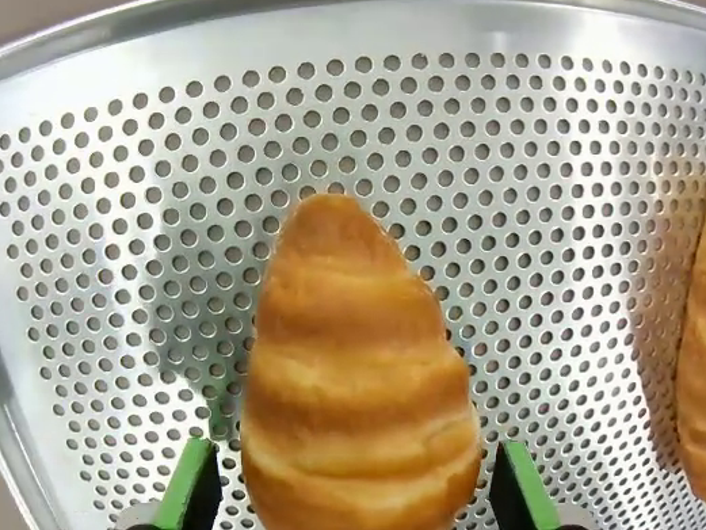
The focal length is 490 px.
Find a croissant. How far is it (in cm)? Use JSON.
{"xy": [362, 452], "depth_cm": 11.2}
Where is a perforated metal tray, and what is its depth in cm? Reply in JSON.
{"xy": [534, 129], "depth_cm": 13.9}
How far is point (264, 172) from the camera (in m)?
0.134
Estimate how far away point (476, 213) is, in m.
0.143
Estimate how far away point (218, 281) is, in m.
0.142
